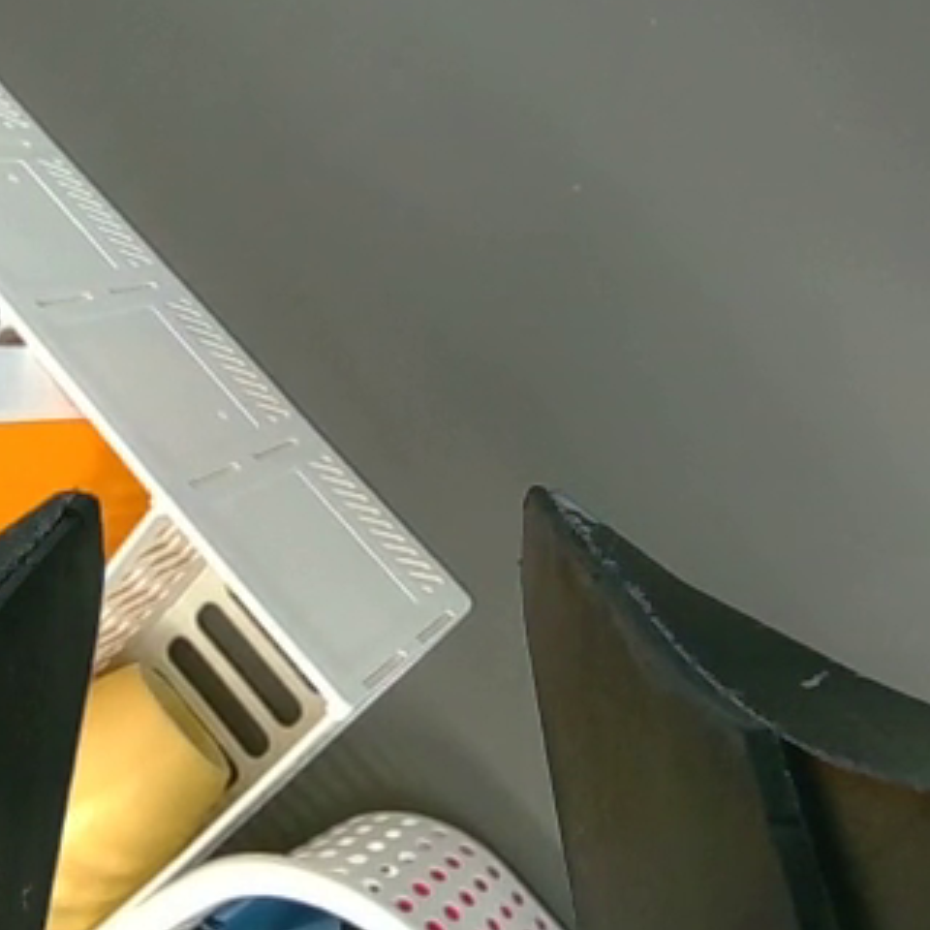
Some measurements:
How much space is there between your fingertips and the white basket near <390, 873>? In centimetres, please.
25.9 centimeters
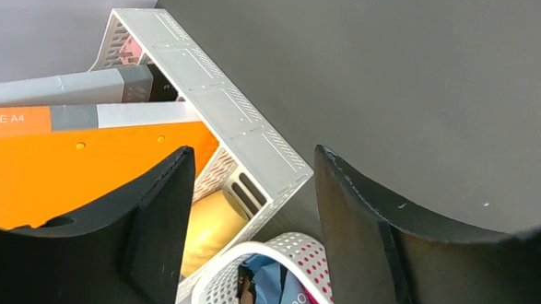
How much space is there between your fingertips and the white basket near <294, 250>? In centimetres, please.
29.5 centimeters
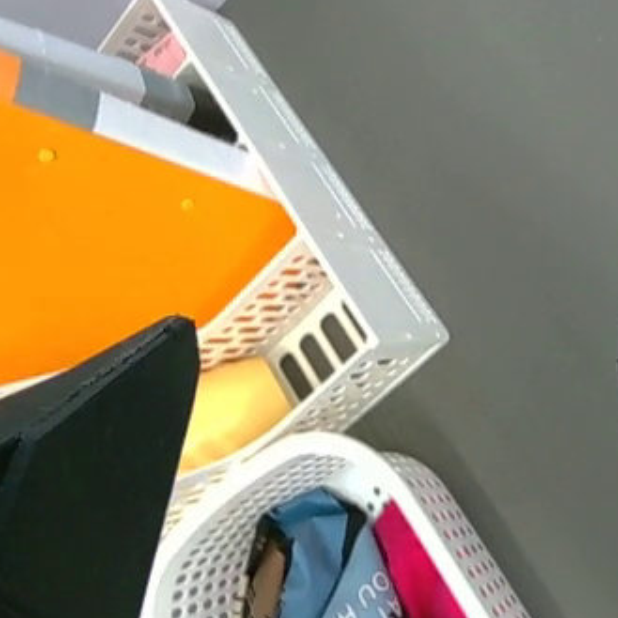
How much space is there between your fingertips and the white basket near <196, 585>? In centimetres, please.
43.0 centimeters
